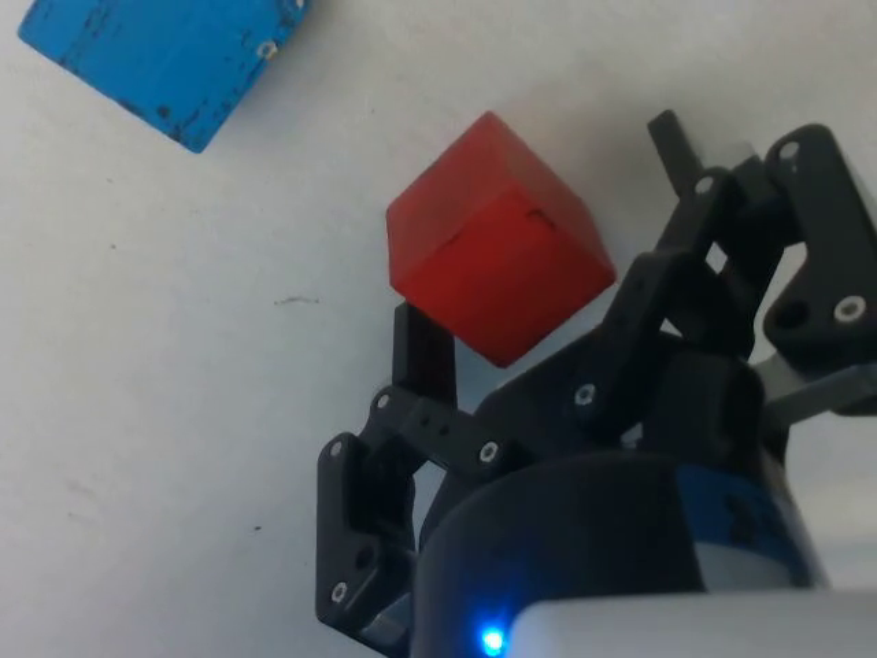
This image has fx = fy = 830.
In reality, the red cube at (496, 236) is 66 mm wide.
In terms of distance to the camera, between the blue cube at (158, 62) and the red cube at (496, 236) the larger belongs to the red cube.
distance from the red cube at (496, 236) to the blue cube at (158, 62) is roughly 97 mm
